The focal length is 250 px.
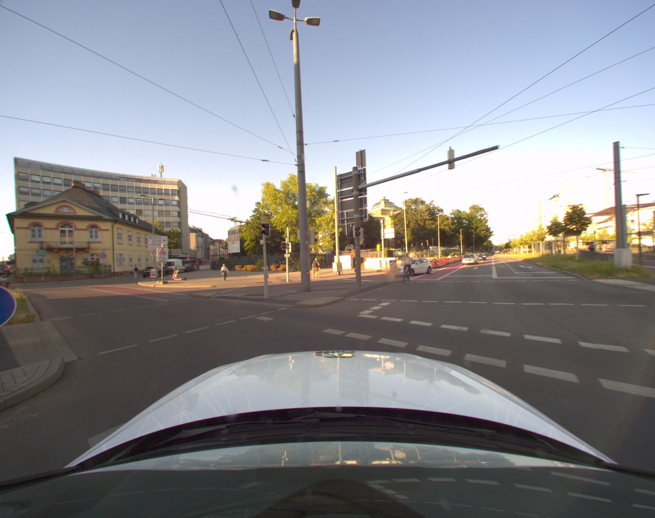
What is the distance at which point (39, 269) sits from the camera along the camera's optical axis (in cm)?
3395

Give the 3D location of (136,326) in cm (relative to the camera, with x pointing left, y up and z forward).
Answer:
(509, -176, 637)

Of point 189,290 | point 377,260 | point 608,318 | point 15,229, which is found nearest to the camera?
point 608,318

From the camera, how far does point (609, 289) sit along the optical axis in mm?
8703

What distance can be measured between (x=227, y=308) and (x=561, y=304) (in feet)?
33.2

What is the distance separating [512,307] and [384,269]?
68.0 ft

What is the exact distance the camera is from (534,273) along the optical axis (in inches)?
631

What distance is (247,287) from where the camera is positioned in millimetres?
16944

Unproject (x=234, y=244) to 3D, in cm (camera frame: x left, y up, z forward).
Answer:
(2364, 314, 5963)

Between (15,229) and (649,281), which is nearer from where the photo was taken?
(649,281)

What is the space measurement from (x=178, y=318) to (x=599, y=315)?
10660mm

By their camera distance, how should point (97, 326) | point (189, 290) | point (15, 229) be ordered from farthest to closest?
1. point (15, 229)
2. point (189, 290)
3. point (97, 326)

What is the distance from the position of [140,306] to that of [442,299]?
11.7 metres

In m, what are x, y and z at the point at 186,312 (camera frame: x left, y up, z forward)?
(4.88, -1.81, 8.23)

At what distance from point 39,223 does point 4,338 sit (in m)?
43.9

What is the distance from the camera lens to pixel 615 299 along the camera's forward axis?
7077mm

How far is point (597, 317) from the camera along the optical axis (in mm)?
5368

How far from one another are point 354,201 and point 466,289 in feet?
21.5

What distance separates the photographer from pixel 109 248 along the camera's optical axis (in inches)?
1501

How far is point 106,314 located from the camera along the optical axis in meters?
8.42

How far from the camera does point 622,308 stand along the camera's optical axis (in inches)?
235

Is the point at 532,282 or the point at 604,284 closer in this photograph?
the point at 604,284

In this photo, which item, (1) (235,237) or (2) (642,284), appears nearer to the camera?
(2) (642,284)
